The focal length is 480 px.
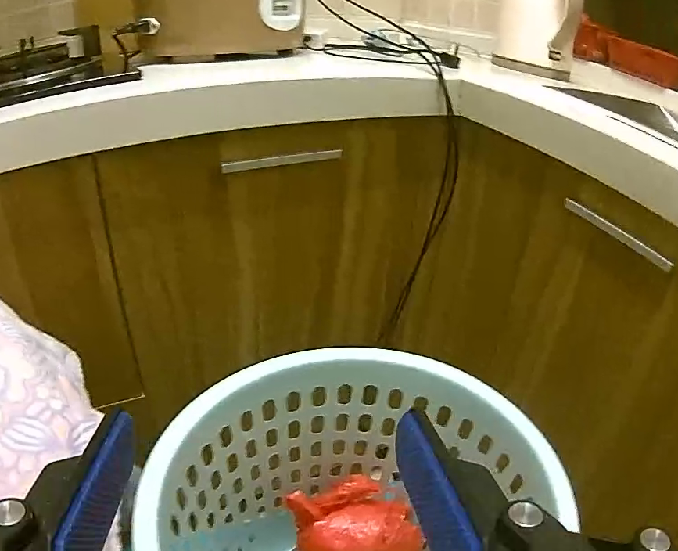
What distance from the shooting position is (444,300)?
704 millimetres

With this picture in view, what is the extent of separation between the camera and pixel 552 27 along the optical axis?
2.261 ft

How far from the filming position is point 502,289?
60.2 centimetres

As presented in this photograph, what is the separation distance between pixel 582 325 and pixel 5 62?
0.821 meters

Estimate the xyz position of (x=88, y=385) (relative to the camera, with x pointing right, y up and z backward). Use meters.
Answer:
(-0.311, -0.137, -0.534)

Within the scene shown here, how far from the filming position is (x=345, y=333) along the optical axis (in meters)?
0.709

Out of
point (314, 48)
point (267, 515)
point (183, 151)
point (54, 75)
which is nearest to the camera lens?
point (267, 515)

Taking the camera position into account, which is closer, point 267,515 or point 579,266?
point 267,515

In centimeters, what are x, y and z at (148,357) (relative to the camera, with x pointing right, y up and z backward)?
(-23.5, -10.2, -56.1)

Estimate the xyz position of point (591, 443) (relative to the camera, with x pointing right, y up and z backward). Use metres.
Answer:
(0.306, -0.190, -0.490)

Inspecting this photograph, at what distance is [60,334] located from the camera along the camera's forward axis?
483 millimetres

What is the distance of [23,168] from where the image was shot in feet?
1.236

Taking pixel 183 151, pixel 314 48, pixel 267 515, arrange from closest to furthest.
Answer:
pixel 267 515 → pixel 183 151 → pixel 314 48

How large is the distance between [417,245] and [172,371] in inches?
14.87

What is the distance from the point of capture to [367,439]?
389mm

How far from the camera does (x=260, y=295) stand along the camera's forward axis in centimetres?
59.9

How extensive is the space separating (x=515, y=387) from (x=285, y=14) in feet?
1.904

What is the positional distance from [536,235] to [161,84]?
1.450 ft

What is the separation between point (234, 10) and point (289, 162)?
0.232 m

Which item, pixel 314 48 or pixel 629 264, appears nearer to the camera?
pixel 629 264

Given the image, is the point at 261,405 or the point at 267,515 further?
the point at 267,515

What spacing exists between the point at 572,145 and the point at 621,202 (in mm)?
76

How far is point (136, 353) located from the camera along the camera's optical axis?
54.9cm
